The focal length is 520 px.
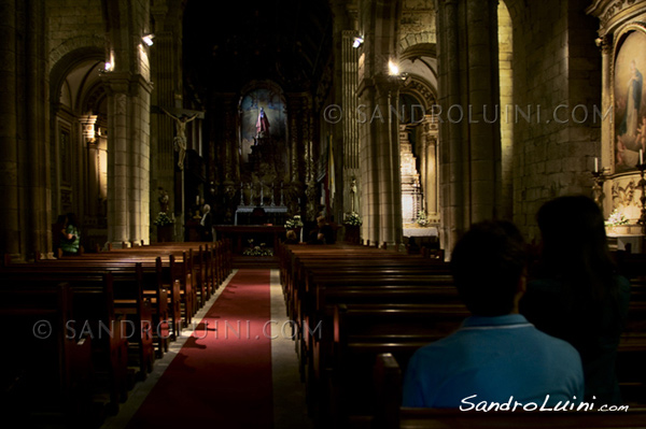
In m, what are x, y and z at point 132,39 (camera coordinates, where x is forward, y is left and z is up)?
(11.98, 4.42, 4.08)

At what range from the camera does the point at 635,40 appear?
340 inches

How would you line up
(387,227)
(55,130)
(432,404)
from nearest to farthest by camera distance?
(432,404) → (387,227) → (55,130)

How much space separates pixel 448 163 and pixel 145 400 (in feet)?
19.6

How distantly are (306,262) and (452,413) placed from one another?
5358 millimetres

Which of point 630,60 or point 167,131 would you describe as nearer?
point 630,60

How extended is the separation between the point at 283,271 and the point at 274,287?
63 centimetres

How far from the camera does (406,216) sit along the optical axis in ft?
69.7

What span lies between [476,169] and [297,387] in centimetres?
491

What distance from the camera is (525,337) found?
4.67 ft

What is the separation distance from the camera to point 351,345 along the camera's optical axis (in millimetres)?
2379

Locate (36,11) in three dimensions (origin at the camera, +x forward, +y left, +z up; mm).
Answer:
(8242, 4589, 3255)

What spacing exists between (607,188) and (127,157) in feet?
33.3

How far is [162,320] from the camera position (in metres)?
5.58

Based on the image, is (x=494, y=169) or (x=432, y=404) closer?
(x=432, y=404)

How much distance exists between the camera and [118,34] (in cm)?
1185

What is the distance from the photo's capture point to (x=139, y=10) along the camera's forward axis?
12430 millimetres

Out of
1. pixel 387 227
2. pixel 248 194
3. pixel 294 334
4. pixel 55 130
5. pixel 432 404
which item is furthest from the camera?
pixel 248 194

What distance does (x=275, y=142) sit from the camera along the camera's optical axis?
29594 mm

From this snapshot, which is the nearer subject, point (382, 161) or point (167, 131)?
point (382, 161)

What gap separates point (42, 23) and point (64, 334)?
7.11 metres

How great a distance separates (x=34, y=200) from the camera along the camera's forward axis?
8172 mm

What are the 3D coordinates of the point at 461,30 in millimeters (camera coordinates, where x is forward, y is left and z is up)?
(8344, -2240, 2981)
